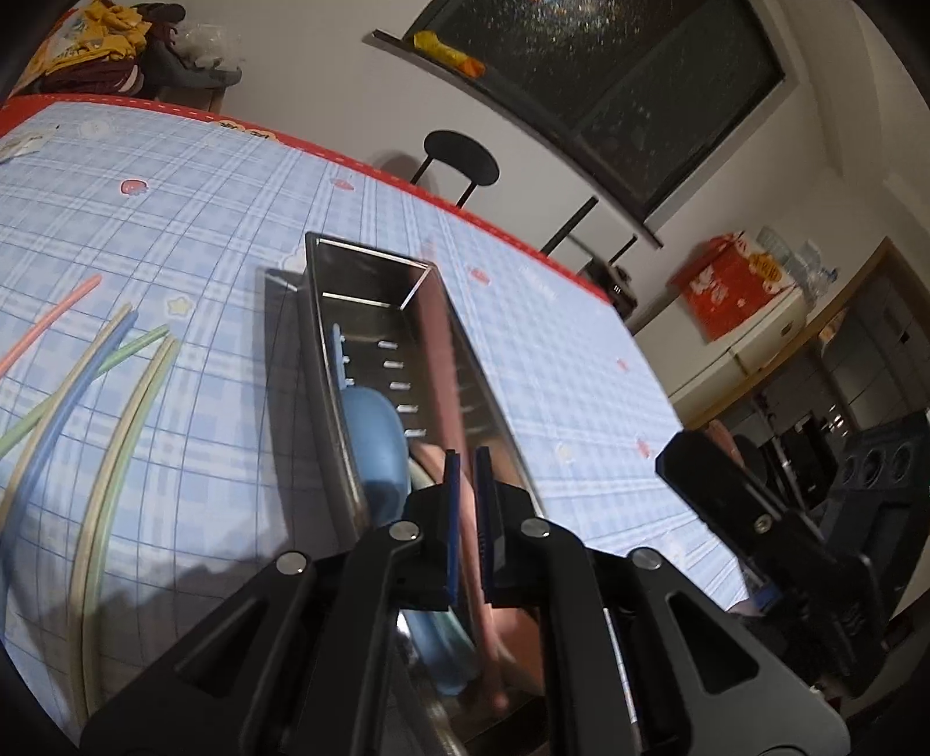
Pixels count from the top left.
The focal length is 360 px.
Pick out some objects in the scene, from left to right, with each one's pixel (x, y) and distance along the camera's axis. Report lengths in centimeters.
1. metal utensil tray: [358, 316]; 22.7 cm
2. black stool: [458, 150]; 88.2 cm
3. red bag: [732, 278]; 138.0 cm

